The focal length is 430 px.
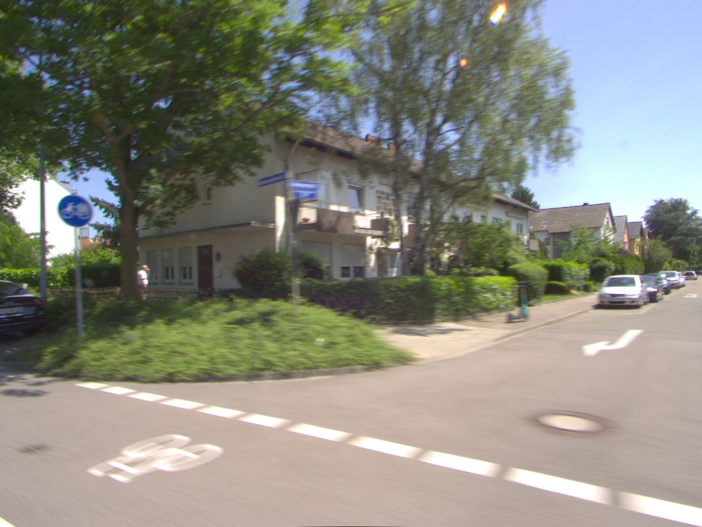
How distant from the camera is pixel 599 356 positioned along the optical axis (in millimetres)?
8307

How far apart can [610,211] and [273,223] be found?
5756 centimetres

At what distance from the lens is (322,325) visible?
27.0 ft

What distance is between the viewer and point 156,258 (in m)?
23.5

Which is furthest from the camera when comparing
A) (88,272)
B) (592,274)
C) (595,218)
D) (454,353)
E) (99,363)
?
(595,218)

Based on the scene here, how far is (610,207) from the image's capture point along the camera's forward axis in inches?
2311

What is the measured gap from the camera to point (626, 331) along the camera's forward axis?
12.0 m

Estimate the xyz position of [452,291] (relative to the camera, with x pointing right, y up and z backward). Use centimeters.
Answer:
(313, -84, -1327)

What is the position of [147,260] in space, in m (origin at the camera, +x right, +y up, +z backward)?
(-11.43, 0.18, -24.09)

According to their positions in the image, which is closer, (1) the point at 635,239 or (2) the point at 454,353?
(2) the point at 454,353

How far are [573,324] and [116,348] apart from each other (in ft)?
42.5

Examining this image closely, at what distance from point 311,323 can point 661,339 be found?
8516 millimetres

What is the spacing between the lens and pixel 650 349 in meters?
9.00

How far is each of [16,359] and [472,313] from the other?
12009 mm

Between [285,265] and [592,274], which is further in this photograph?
[592,274]

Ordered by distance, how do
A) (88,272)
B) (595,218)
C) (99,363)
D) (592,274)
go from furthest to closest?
(595,218) > (592,274) > (88,272) > (99,363)

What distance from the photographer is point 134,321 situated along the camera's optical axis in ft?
28.4

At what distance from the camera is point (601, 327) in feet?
42.5

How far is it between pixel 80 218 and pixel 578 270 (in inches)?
1092

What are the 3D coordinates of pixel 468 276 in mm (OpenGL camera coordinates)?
(4741, -522, -17342)

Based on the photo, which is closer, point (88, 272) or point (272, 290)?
point (272, 290)

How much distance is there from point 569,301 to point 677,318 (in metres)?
8.33

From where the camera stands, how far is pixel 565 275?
26.2 metres
